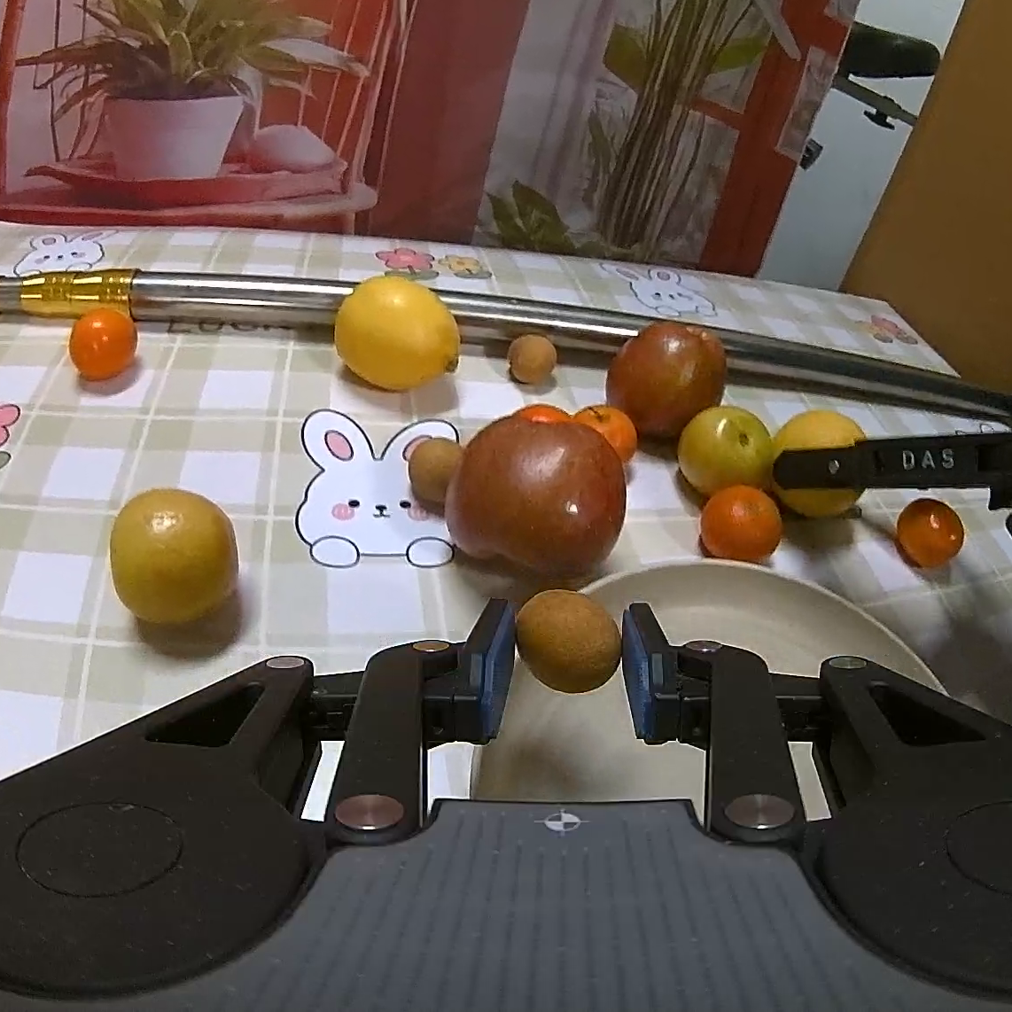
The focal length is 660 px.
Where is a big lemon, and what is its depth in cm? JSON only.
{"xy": [397, 333], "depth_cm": 29.4}
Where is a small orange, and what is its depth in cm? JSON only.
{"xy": [742, 525], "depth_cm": 27.5}
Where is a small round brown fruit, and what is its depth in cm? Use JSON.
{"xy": [569, 642], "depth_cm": 13.7}
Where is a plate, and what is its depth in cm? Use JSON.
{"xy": [559, 750], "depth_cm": 19.7}
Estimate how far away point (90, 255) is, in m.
0.348
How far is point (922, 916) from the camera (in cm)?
4.0
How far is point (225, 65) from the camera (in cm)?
46.5
